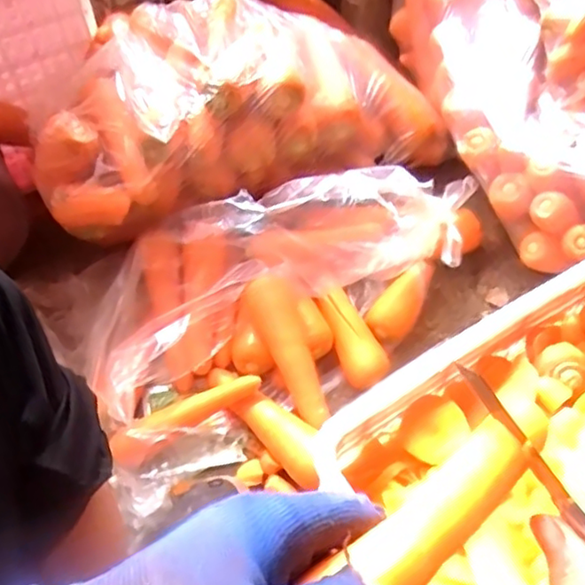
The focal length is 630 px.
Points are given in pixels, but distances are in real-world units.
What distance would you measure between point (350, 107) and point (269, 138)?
117mm

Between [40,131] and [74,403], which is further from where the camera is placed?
[40,131]

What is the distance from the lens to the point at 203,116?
0.705 metres

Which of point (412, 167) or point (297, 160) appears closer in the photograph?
point (297, 160)

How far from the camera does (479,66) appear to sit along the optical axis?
78.1cm

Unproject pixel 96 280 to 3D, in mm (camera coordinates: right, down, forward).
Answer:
(-248, -15, 788)

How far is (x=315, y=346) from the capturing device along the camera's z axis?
72.0cm

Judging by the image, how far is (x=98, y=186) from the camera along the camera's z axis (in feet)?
2.293

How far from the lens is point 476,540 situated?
416 millimetres

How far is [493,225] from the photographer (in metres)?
0.879

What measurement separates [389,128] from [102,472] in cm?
61.1

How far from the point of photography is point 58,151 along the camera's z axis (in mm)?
701

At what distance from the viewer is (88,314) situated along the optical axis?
2.561ft

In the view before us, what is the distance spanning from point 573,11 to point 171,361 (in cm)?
59.6

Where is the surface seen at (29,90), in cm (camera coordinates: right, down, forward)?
(-32.9, -25.2, 78.4)

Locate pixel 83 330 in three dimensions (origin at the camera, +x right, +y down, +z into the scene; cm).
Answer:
(-26.2, 4.7, 78.3)

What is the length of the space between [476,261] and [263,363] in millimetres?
324

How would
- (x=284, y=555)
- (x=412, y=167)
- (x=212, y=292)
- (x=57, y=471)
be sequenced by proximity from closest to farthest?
(x=284, y=555) → (x=57, y=471) → (x=212, y=292) → (x=412, y=167)

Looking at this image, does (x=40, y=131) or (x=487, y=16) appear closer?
(x=40, y=131)

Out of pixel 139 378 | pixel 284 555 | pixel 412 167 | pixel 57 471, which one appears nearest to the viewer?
pixel 284 555

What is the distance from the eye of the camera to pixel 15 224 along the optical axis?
791 mm

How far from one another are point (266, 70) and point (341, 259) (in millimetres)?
245

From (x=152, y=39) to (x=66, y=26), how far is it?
0.102 metres
